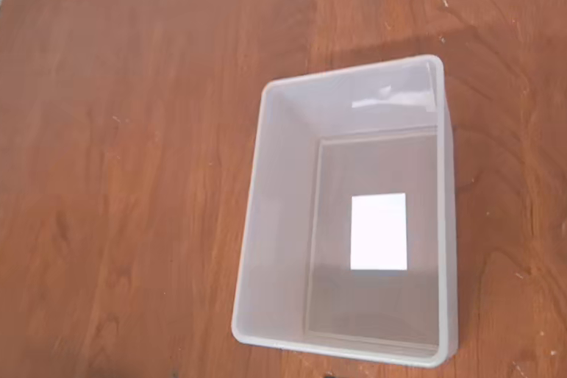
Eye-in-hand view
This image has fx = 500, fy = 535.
> Toward the storage box located at (346, 286), does the white square need to move up or down in the image?
down
> In this gripper camera view, is the white square narrow enough to fit between fingers that open to 8 centimetres?
Yes
> Which way sideways should the white square move so that it sits halfway across the photo horizontally?
left
